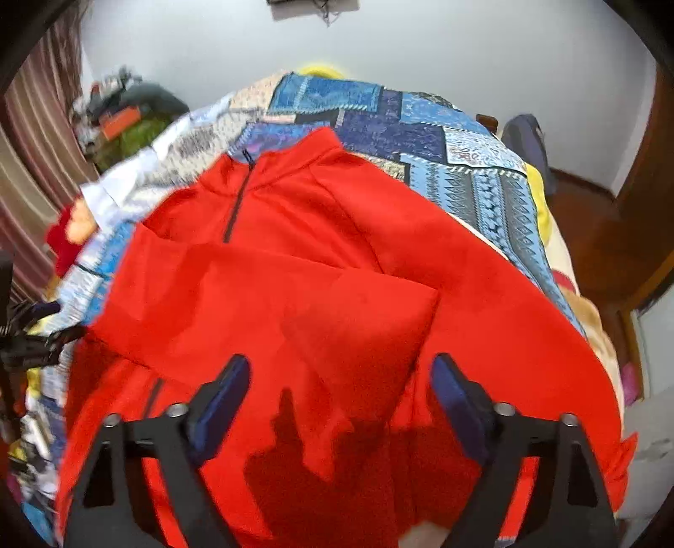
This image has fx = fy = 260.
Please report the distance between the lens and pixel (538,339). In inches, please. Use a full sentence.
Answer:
The distance between the lens and pixel (538,339) is 5.4 inches.
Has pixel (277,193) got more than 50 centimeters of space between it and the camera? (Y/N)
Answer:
N
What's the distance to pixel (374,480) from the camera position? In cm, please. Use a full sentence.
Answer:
Pixel (374,480) has a depth from the camera of 12.1 centimeters.
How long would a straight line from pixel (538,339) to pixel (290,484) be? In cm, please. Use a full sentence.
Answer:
The distance of pixel (538,339) from pixel (290,484) is about 19.1 centimeters.
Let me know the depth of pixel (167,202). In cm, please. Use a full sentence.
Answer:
The distance between the lens and pixel (167,202) is 32.8 centimeters.
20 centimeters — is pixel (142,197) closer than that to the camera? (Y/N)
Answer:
N
